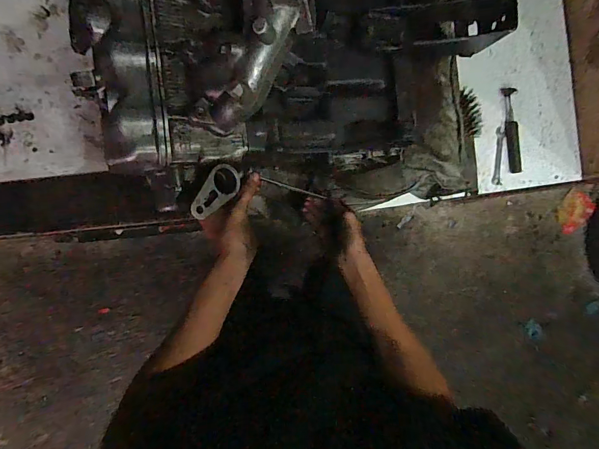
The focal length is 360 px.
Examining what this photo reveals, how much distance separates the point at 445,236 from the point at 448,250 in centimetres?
5.7

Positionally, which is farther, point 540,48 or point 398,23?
point 540,48

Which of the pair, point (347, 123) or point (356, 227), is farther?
point (356, 227)

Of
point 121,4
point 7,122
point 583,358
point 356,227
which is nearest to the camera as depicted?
point 121,4

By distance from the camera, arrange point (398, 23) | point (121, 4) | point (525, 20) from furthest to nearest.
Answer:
point (525, 20)
point (398, 23)
point (121, 4)

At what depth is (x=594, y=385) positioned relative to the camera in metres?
1.370

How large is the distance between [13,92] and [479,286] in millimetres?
1504

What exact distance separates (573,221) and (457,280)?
1.729ft

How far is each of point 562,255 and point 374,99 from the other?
1.324 metres

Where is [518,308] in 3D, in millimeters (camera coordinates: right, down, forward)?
(847, 325, 1389)

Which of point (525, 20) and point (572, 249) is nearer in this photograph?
point (525, 20)

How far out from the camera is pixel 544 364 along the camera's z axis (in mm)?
1398

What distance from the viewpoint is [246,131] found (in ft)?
1.410

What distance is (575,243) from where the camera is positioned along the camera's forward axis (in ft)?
4.636

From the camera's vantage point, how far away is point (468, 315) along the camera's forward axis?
1.411 meters

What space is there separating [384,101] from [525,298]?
1.270m

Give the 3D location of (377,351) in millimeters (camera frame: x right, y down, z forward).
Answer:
(110, 179, 505)

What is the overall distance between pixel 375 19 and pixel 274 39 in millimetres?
169

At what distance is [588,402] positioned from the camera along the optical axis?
4.564 feet

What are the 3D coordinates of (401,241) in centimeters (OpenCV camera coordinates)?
(39.4, 6.6, 138.2)

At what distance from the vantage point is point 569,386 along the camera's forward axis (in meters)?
1.416

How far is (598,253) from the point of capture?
145.8 cm

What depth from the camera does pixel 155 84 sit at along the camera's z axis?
386 mm
